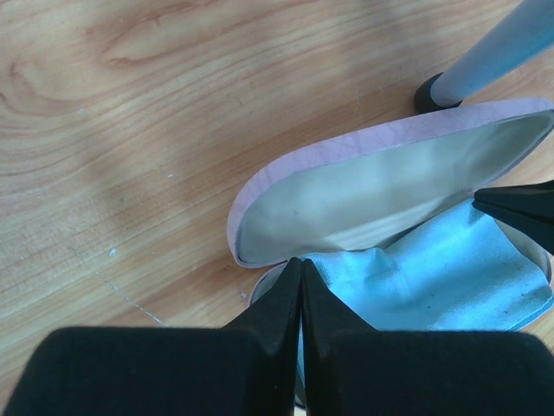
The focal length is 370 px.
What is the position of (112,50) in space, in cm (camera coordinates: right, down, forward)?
(-5.5, -5.3, 12.9)

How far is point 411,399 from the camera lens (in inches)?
1.14

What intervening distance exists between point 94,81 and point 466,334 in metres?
0.14

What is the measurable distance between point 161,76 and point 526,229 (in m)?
0.16

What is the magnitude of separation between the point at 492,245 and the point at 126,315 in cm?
17.2

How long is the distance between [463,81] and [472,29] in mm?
86

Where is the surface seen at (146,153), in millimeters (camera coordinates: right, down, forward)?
(-47, -20, 140)

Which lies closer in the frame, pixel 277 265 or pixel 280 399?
pixel 280 399

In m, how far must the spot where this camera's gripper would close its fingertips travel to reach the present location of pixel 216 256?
0.04

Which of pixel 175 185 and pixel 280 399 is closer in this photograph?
pixel 280 399

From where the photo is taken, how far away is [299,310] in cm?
9.3

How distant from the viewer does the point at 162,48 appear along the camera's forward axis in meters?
0.14

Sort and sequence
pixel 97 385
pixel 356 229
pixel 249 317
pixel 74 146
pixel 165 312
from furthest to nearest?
pixel 356 229 > pixel 165 312 > pixel 74 146 > pixel 249 317 > pixel 97 385

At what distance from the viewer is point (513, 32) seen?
0.09 m

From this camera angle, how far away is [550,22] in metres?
0.08

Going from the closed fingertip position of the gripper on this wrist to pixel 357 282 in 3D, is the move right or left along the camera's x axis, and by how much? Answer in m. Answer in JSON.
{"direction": "right", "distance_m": 0.029}

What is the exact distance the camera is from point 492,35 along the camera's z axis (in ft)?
0.33

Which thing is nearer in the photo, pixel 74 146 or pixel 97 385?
pixel 97 385

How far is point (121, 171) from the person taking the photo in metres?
0.14

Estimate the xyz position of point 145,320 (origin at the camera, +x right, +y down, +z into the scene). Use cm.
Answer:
(-5.2, 4.5, 15.2)

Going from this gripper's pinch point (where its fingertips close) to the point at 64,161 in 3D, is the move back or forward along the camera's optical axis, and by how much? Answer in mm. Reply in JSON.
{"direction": "back", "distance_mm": 18}

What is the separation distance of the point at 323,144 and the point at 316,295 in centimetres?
5.5

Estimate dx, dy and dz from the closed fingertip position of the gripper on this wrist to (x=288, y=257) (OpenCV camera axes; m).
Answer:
(-0.003, 0.002, 0.019)

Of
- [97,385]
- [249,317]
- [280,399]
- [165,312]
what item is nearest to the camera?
[97,385]

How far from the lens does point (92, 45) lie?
127mm

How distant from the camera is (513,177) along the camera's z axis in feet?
0.73

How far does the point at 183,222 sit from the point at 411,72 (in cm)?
12.8
